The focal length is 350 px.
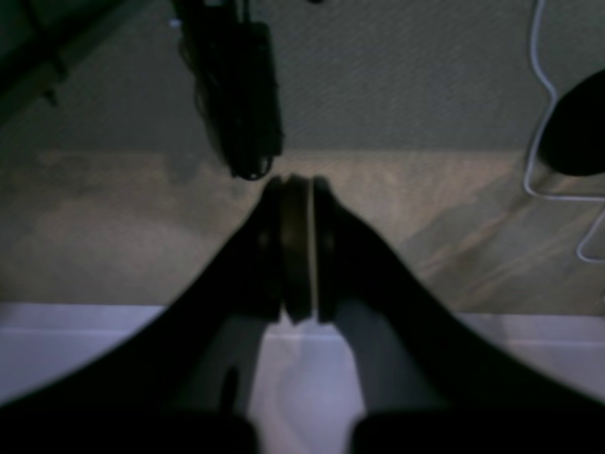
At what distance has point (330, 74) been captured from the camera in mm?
543

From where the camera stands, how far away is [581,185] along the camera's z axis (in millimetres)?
690

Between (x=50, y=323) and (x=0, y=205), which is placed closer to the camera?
(x=0, y=205)

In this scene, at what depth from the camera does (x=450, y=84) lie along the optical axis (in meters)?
0.549

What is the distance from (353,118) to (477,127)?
22.0 cm

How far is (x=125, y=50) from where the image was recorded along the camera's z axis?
0.540 m

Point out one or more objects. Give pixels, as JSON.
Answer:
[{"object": "white cable", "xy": [587, 198]}]

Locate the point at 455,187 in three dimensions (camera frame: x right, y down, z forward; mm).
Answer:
(311, -79, 693)

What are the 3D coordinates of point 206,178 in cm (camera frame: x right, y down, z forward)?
(-20.0, -10.2, 72.4)

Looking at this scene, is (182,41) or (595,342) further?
(595,342)

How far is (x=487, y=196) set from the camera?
709 mm

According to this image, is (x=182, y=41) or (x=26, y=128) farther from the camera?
(x=26, y=128)

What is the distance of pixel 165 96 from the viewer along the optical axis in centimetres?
59.6

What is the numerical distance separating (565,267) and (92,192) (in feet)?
3.787

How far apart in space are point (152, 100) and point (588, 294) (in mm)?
1206

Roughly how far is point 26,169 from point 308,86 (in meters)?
0.602

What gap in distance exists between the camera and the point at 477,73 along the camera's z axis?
0.535m

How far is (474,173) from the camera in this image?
668 mm
